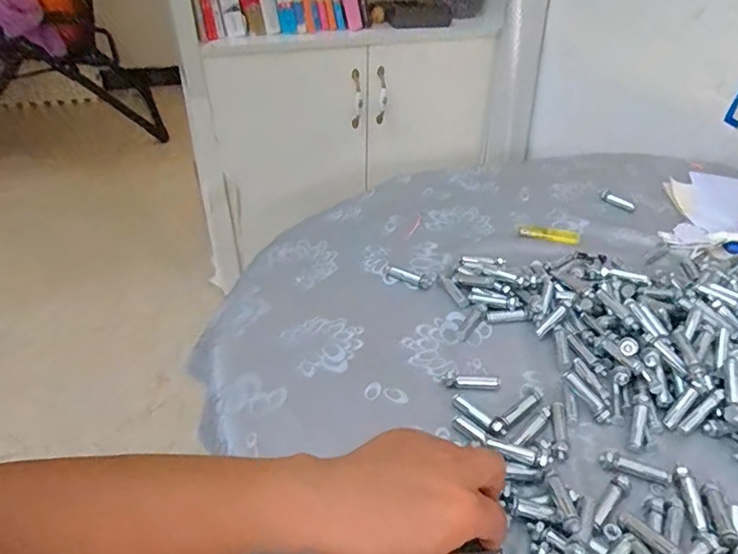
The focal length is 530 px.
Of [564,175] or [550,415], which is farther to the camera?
[564,175]

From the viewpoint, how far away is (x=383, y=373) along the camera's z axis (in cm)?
49.7

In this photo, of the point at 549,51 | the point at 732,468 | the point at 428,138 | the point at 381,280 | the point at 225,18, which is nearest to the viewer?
the point at 732,468

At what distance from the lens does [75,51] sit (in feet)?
7.059

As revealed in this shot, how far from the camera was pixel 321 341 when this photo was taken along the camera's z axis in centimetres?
52.8

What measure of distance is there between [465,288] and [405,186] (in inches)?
9.10

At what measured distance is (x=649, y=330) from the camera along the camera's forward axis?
48.4cm

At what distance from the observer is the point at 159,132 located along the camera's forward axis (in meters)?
2.463

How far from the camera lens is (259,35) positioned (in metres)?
1.184

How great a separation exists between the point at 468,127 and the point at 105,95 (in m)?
1.755

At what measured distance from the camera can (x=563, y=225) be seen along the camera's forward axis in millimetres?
692

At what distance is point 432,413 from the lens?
46.6cm

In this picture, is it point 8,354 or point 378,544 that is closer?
point 378,544

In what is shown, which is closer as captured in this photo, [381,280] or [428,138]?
[381,280]

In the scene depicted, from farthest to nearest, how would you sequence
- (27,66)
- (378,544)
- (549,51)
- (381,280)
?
(27,66)
(549,51)
(381,280)
(378,544)

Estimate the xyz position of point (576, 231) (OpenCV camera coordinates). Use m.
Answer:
(0.277, -0.061, 0.685)

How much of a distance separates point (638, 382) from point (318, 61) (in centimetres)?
104.3

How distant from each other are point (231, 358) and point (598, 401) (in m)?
0.349

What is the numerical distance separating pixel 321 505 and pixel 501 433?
0.190 metres

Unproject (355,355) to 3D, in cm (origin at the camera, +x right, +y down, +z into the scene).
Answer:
(-1.3, 7.7, 51.8)

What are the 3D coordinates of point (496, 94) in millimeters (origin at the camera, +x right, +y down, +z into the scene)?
(339, -483, 1376)

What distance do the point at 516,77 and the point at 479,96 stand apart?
0.347ft

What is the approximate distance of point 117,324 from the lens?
1933 mm
